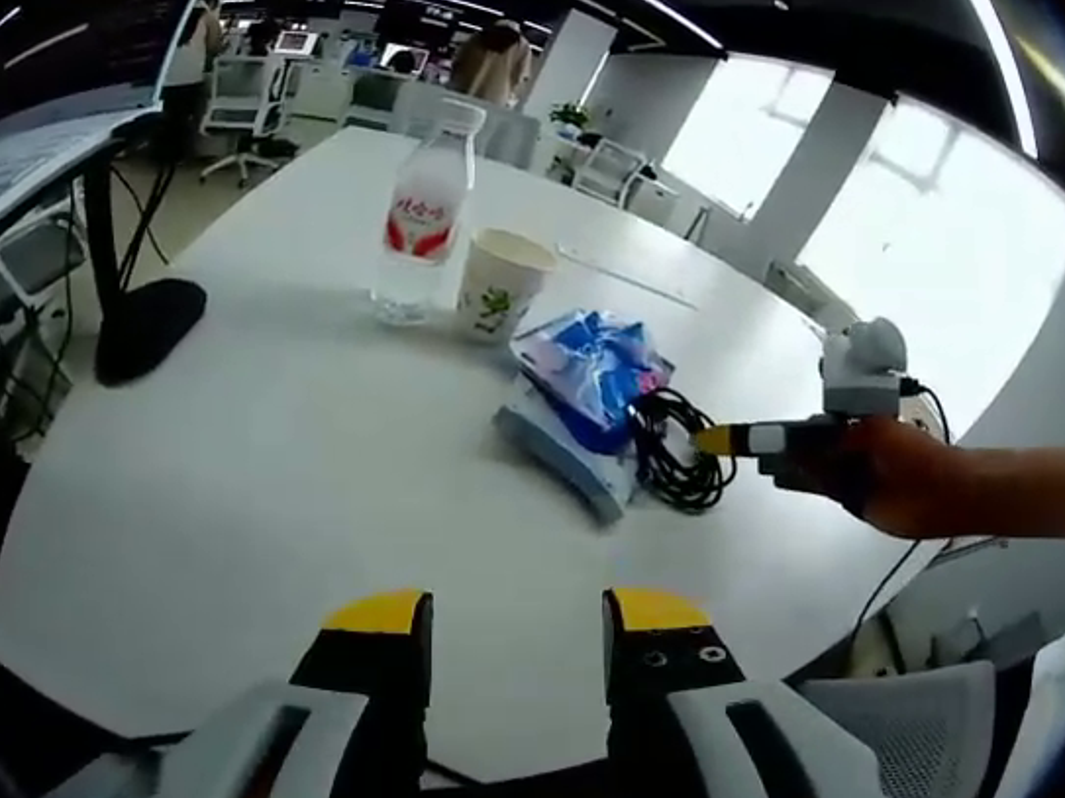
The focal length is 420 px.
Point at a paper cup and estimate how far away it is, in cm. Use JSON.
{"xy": [508, 267], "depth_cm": 28.2}
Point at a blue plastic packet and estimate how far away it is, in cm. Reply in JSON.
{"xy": [591, 361], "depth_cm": 28.1}
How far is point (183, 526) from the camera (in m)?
0.14
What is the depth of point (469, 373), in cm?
30.4
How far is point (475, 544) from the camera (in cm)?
21.0
